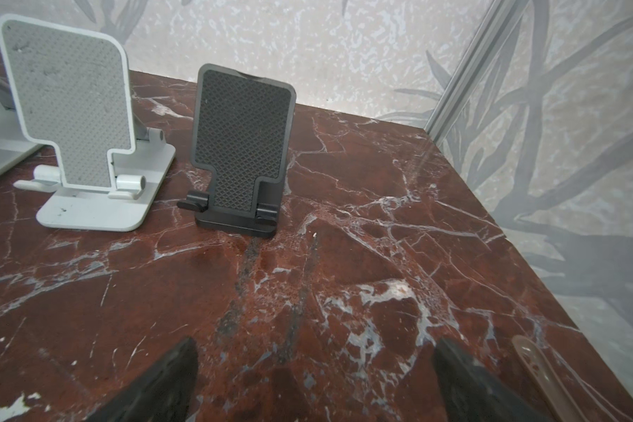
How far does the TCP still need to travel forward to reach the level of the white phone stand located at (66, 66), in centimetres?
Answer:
10.7
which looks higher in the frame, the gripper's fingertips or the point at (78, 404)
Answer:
the gripper's fingertips
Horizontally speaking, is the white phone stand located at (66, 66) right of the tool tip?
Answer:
no
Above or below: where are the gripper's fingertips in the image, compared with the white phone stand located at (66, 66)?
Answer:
below
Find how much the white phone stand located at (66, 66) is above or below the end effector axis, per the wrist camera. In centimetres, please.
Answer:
up 9.8
